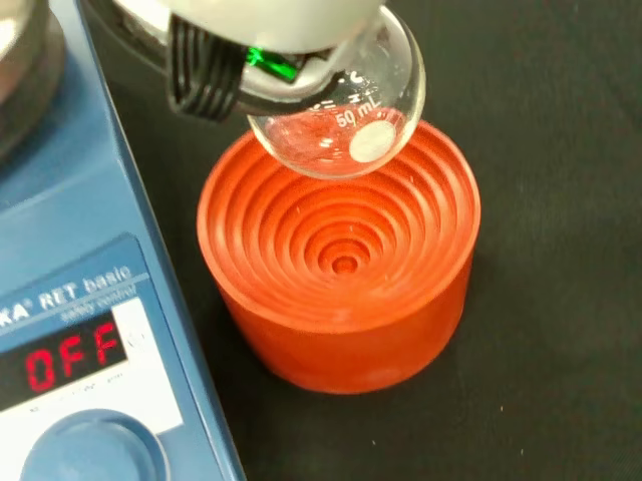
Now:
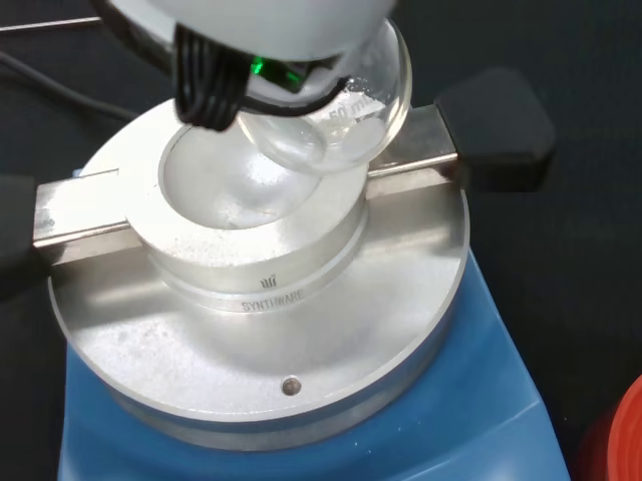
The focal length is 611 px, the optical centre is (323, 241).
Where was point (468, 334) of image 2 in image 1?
[73, 120]
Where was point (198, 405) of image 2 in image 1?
out of view
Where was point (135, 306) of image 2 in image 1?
out of view
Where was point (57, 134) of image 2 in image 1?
out of view
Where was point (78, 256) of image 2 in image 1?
out of view
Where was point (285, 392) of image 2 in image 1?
out of view
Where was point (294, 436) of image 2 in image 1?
out of view
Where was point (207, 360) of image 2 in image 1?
out of view
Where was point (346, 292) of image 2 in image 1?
out of view
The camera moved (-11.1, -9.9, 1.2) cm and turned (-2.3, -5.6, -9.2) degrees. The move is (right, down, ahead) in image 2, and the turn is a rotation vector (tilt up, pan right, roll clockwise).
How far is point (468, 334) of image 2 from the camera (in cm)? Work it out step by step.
Match in image 1: (73, 120)
Lens distortion: small
Without the rotation = (73, 120) rotated by (2.3, 5.6, 9.2) degrees = (162, 66)
Disparity in x = 162 - 468 = -306 px
Pixels from centre = 162 - 323 = -161 px
Depth = (focal length × move right - pixels from centre × move ahead) / disparity = (611 × (-11.1) - (-161) × 1.2) / (-306) = (-6782.1 - (-193.2)) / (-306) = -6588.9 / (-306) = 21.5 cm
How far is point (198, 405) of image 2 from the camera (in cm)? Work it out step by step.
Match in image 1: out of view, so can't triangulate
Depth by eye ≈ 17.5 cm
